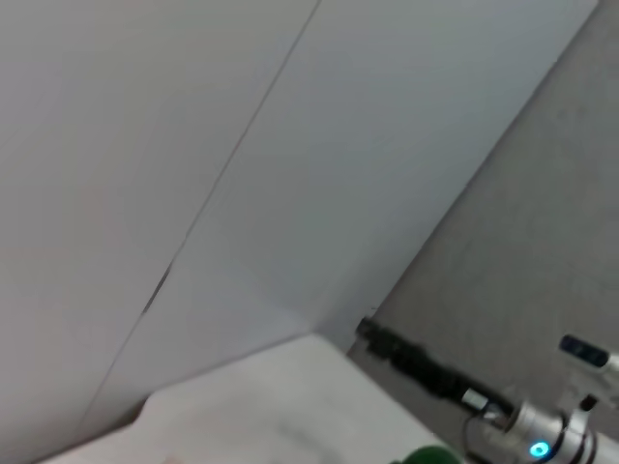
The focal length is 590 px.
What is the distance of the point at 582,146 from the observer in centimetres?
100.5

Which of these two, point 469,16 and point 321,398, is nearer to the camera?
point 469,16

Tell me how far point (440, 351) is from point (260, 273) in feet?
2.15

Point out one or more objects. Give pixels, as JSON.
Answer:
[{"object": "blue light", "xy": [537, 448]}]

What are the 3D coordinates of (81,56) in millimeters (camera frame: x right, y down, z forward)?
(-107, -86, 287)

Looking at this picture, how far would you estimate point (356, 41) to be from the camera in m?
0.47

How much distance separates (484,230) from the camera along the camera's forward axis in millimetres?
1095

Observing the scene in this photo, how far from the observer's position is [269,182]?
1.651ft

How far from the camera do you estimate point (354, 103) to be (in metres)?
0.53

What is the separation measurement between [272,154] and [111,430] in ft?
1.03

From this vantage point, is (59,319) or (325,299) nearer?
(59,319)

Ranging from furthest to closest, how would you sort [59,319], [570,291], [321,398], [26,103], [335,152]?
1. [570,291]
2. [321,398]
3. [335,152]
4. [59,319]
5. [26,103]

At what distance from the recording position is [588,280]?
1.01 metres

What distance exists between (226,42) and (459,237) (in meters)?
0.84

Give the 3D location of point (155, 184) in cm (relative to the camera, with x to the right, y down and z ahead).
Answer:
(-9.7, -3.3, 38.8)

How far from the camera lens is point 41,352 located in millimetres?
409

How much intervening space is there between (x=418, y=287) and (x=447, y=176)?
29.8 centimetres

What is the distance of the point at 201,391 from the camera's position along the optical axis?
0.63 metres
